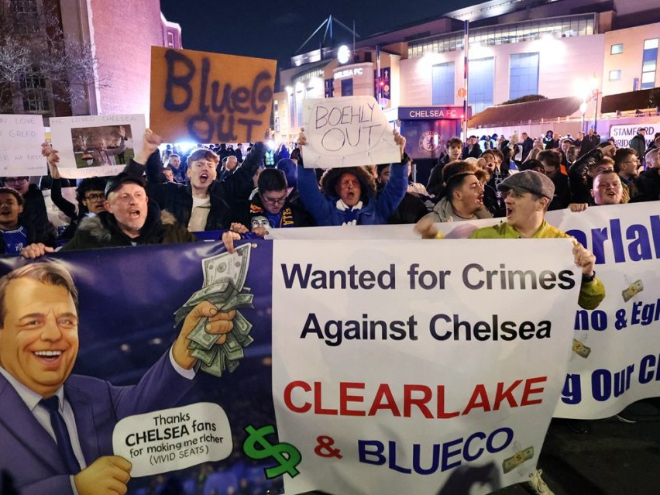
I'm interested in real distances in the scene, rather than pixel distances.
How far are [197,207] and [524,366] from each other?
2.91 metres

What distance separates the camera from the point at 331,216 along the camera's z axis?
4.34m

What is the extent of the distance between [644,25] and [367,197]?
5401cm

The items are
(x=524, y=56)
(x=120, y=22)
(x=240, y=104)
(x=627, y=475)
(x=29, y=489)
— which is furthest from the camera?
(x=524, y=56)

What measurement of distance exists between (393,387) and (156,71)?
3.07 metres

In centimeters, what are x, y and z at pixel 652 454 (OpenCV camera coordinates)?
(203, 130, 339)

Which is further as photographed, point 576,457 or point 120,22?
point 120,22

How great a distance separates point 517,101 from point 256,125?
43.7 m

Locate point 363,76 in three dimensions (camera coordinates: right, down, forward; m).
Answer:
(3.85, -19.68, 61.04)

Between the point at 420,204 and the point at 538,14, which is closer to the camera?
the point at 420,204

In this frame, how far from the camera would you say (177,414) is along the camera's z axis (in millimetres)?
2692

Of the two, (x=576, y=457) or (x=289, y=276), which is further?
(x=576, y=457)

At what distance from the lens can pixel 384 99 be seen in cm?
4821

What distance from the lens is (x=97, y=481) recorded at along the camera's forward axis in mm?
2577

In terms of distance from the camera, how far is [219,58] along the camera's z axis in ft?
14.2

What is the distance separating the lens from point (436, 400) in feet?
8.91

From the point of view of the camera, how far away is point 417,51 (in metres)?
60.1

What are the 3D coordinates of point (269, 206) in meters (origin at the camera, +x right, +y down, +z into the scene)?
(-0.55, -0.37, 4.74)

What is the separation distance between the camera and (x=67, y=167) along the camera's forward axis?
4301 mm

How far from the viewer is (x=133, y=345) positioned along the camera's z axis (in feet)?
8.73

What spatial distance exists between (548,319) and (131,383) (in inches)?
85.0

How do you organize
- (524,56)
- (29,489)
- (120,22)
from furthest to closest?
(524,56) → (120,22) → (29,489)

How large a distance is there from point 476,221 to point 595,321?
1.01 metres
